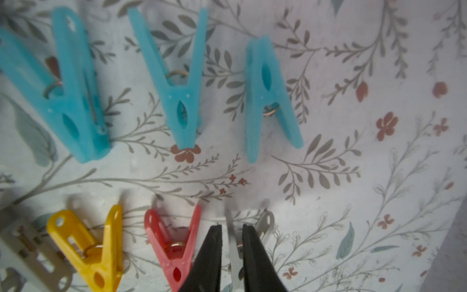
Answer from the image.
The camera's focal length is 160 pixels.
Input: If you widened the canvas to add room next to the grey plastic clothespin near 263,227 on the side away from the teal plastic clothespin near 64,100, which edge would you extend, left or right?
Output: right
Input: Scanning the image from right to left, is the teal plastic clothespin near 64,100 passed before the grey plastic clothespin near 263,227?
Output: no
